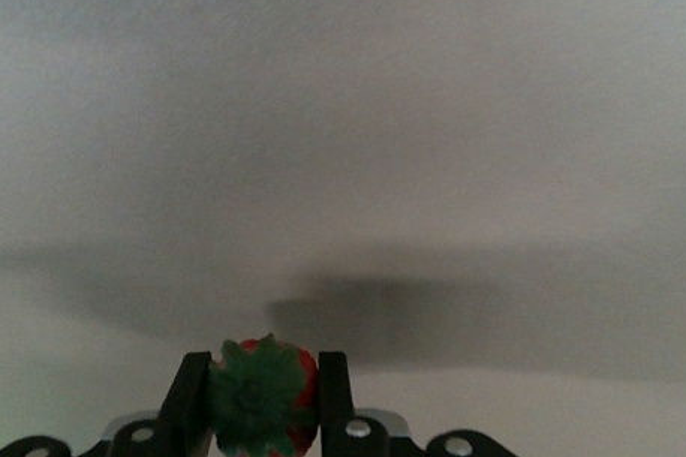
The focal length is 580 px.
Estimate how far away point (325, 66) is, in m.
0.140
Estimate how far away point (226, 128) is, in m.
0.154
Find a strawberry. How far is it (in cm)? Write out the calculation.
Position in the image: (261, 391)
Edges: (208, 402), (315, 402)
Size in the image = 315 − 208 = 107 px
Real size ≈ 2.5 cm
Depth = focal length × real size ÷ size in the image = 580 × 2.5 ÷ 107 = 13.6 cm
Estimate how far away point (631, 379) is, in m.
0.160
